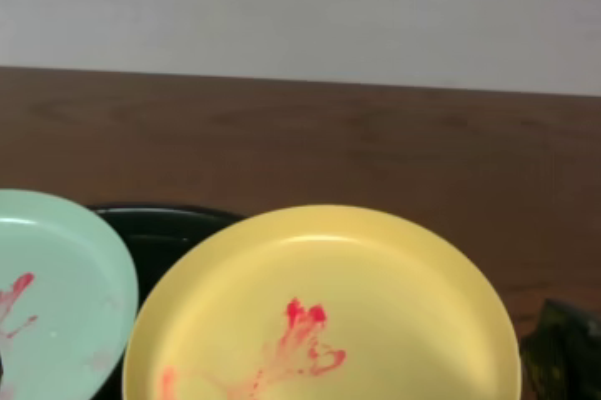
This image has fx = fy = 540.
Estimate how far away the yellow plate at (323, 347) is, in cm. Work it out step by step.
Real span: about 18.2 cm
Edges: (134, 332), (513, 332)
Apparent span = 513 - 134 = 379 px
Depth = focal length * real span / apparent span = 540 * 18.2 / 379 = 25.9 cm
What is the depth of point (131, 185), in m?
0.429
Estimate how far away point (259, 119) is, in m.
0.521
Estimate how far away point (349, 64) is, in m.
0.611
